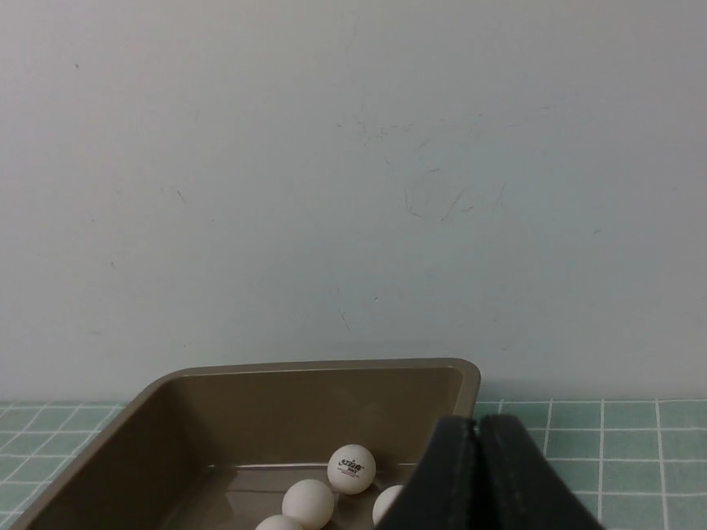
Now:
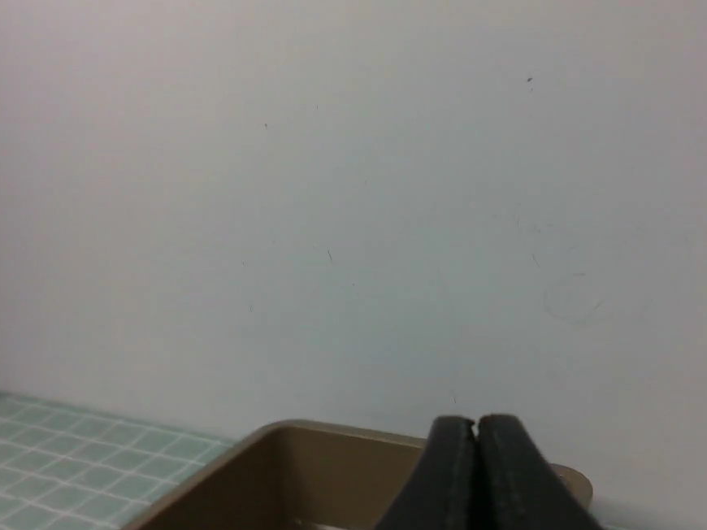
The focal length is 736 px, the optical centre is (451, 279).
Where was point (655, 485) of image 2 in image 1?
[543, 357]
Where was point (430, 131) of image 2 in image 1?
[256, 51]
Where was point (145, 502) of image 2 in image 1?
[52, 481]
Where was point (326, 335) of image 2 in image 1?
[200, 280]
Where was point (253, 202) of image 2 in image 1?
[87, 158]
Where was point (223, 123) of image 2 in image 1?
[33, 78]
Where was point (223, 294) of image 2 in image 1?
[81, 259]
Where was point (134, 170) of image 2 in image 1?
out of view
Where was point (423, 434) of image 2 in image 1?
[320, 356]
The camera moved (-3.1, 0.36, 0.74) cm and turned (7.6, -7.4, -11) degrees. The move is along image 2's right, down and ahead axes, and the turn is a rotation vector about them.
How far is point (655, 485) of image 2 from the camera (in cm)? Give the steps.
Same point in image 1: (543, 357)
Lens distortion: small
Without the rotation = (543, 357) rotated by (-7.6, 7.4, 11) degrees = (618, 487)
Shift in x = 618 − 655 = -37 px
Pixels from centre = 618 − 451 = 167 px
Depth = (focal length × move right − pixels from centre × move ahead) ÷ shift = (736 × (-3.1) − 167 × 0.74) ÷ (-37) = (-2281.6 − 123.58) ÷ (-37) = -2405.18 ÷ (-37) = 65.0 cm
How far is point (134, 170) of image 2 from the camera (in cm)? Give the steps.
Same point in image 1: out of view, so can't triangulate
Depth ≈ 78.2 cm
